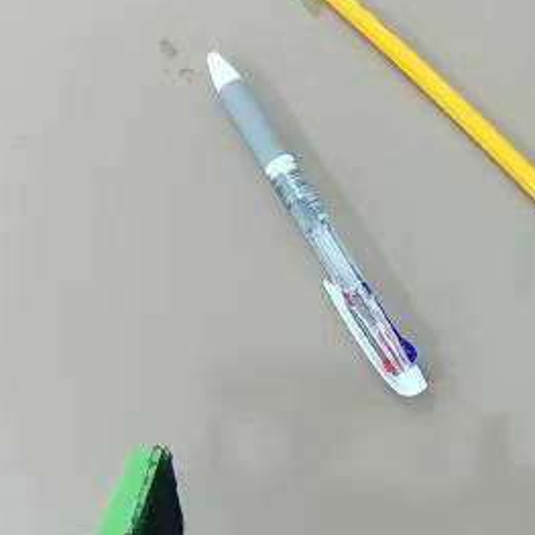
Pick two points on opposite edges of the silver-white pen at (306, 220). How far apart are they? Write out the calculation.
True size ≈ 13.9 cm
Endpoints: (208, 64), (416, 393)
Size in pixels = sqrt((416 - 208)^2 + (393 - 64)^2) = 389 px
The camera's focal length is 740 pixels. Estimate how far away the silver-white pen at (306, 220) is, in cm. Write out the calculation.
Distance = focal length * true size / size in pixels = 740 * 13.9 / 389 = 26.4 cm
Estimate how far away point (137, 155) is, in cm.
26.8
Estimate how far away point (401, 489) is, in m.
0.239
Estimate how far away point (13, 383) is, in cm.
26.5
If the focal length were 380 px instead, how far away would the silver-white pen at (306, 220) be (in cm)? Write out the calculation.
Distance = focal length * true size / size in pixels = 380 * 13.9 / 389 = 13.6 cm
